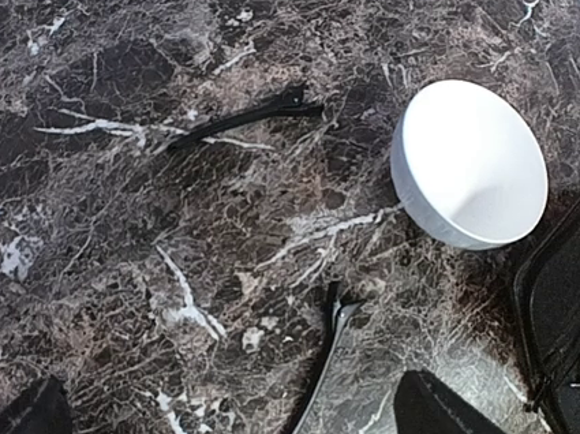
Operator: As seen in the picture, which way should the gripper move horizontally to make room between itself and the bowl seen at (468, 164)?
Robot: left
Operator: Suppose the gripper extends 11 centimeters forward. Do the fingertips end up short of the point level with the bowl seen at (468, 164)?
Robot: yep
